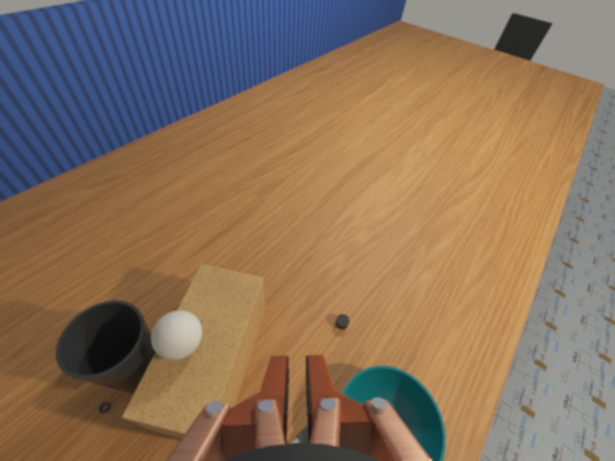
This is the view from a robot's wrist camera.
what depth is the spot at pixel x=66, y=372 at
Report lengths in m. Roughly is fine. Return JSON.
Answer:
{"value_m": 0.25}
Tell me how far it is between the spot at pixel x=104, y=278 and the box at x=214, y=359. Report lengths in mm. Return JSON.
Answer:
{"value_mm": 245}
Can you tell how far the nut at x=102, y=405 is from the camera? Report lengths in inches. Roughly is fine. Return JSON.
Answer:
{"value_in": 13}
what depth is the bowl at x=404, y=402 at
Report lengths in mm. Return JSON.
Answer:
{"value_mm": 346}
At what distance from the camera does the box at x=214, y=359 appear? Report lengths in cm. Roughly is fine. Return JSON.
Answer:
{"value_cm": 29}
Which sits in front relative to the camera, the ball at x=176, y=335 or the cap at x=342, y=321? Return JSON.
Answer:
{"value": "ball"}
